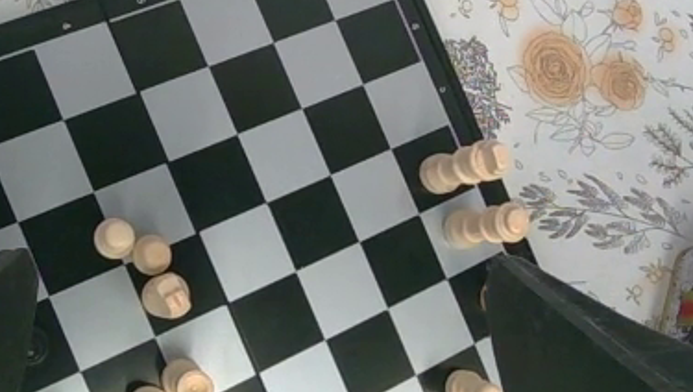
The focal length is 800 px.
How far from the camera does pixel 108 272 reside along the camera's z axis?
1.018ft

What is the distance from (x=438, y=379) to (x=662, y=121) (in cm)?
19.2

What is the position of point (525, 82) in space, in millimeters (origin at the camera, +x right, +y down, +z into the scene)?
(89, -58, 409)

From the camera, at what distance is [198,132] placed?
1.081ft

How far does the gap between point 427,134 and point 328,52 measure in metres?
0.059

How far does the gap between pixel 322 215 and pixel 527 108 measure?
13.0 cm

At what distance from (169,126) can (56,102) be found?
0.046 meters

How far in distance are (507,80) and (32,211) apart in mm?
236

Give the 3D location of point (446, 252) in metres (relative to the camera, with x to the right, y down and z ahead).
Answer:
(0.044, 0.025, 0.364)

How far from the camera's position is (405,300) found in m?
0.354

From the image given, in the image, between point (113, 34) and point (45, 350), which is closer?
point (45, 350)

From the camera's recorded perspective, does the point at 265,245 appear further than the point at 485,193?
No

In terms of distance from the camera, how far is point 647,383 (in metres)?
0.091

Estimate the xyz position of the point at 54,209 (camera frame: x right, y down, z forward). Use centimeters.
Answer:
(-11.6, 0.5, 30.6)

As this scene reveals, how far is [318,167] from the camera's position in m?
0.347

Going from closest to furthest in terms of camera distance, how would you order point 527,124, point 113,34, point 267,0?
point 113,34 < point 267,0 < point 527,124

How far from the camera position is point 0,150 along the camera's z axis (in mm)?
301

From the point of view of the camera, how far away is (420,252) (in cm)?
35.9

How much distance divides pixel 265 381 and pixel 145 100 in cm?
12.6

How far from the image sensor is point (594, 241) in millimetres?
412

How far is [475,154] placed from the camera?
12.69 inches

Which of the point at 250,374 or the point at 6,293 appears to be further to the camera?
the point at 250,374

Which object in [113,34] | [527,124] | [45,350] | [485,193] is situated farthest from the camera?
[527,124]
